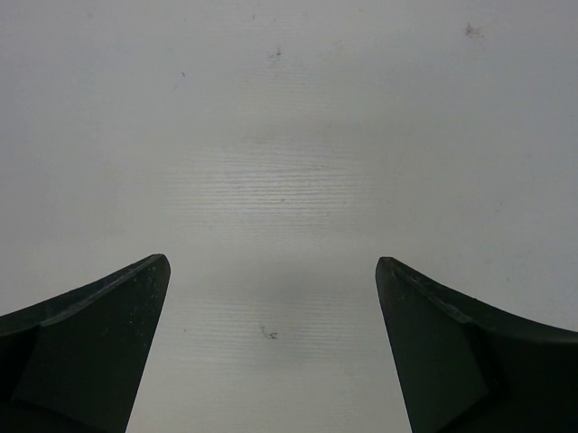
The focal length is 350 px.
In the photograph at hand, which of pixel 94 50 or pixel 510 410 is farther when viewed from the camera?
pixel 94 50

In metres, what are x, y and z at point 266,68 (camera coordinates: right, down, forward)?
(-0.018, -0.150, 0.342)

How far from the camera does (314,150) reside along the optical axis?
33.9 centimetres

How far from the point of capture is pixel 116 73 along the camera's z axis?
1.124 feet

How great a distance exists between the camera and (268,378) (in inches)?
13.13

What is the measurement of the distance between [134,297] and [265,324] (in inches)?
9.17

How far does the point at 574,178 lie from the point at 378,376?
0.884ft

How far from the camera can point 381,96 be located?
1.118 ft

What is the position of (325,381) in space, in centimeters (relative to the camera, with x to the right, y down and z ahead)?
(3.8, 15.1, 33.3)

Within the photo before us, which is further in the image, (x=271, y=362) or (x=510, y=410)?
(x=271, y=362)

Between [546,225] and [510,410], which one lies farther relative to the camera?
[546,225]

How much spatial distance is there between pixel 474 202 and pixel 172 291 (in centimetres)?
30.2

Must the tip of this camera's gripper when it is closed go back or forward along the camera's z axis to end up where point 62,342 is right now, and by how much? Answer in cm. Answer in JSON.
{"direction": "back", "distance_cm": 7.1}

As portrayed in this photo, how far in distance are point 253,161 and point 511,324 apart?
286mm

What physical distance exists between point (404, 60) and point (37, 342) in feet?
1.203

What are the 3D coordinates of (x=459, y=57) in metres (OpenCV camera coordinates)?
(0.170, -0.162, 0.342)

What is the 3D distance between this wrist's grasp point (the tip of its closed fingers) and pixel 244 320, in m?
0.204

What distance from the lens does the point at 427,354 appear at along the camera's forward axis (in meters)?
0.099

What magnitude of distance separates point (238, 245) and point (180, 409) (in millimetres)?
166

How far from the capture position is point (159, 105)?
0.341 m

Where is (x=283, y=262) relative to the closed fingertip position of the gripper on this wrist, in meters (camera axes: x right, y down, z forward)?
(0.004, 0.021, 0.187)

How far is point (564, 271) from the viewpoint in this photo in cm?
33.5

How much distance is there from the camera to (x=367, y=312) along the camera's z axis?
335 mm

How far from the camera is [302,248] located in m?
0.337

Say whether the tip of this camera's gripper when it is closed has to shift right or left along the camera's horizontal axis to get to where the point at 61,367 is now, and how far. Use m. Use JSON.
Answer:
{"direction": "left", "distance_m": 0.045}
